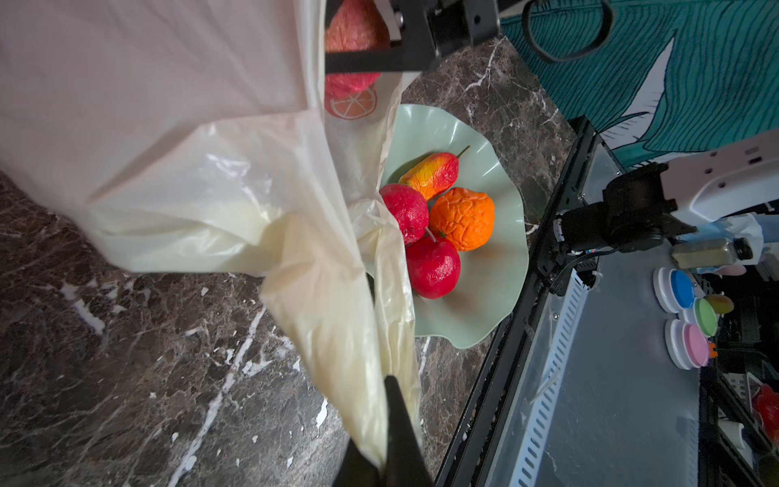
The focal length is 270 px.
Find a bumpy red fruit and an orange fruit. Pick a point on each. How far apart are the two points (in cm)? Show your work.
Bumpy red fruit: at (358, 31), depth: about 13.0 cm
Orange fruit: at (463, 210), depth: about 27.8 cm
Offset in the image plane: about 11.5 cm
Depth offset = 27.8 - 13.0 = 14.8 cm
Straight-line distance = sqrt(offset in the image plane^2 + depth offset^2) = sqrt(11.5^2 + 14.8^2) = 18.7 cm
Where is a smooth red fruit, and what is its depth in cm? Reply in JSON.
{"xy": [431, 257], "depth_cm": 25.6}
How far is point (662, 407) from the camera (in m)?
0.472
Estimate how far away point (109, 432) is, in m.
0.177
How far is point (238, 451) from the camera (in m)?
0.205
